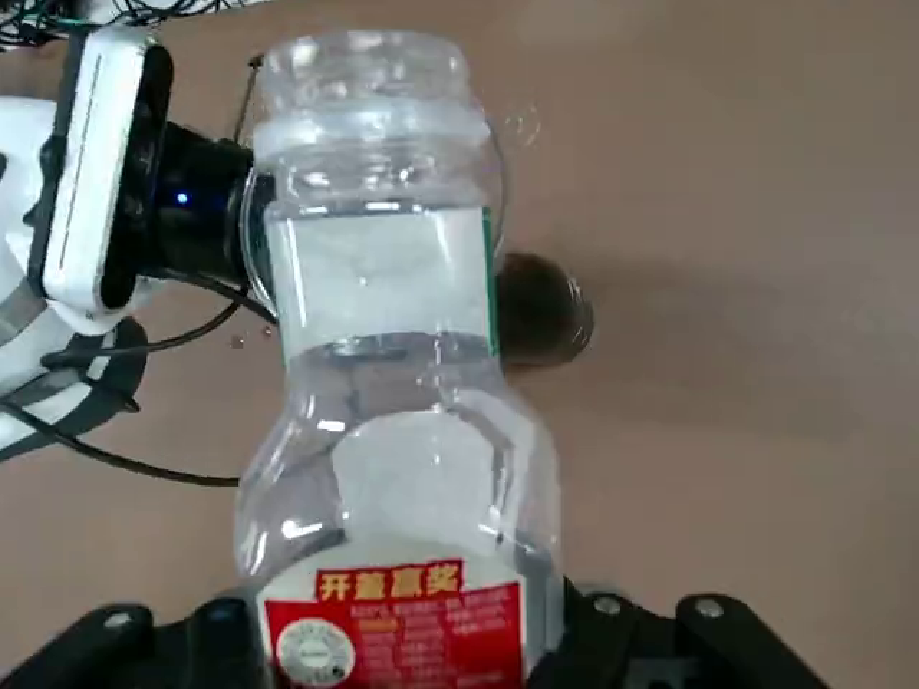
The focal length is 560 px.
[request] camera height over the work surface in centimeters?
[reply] 56.0 centimeters
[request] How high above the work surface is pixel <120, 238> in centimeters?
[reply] 39.1 centimeters
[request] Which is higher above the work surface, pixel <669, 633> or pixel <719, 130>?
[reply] pixel <669, 633>
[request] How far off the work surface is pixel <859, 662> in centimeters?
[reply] 0.0 centimeters
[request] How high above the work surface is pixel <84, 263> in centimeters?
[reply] 40.2 centimeters
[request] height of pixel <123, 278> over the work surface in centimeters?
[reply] 38.4 centimeters
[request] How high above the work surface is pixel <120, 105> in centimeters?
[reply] 40.1 centimeters
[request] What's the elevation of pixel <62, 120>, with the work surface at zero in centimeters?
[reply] 40.8 centimeters
